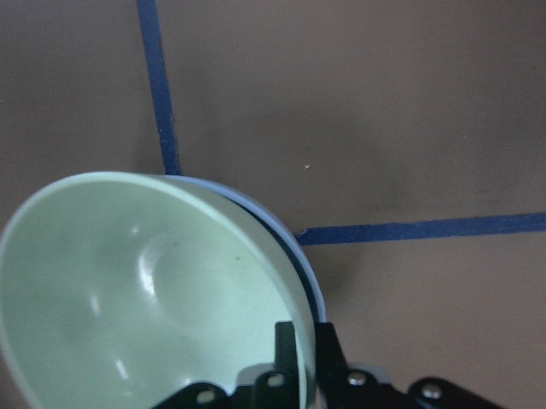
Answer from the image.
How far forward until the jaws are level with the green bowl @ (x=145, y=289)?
About 52 mm, forward only.
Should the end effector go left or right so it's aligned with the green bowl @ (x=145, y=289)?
I'm going with left.
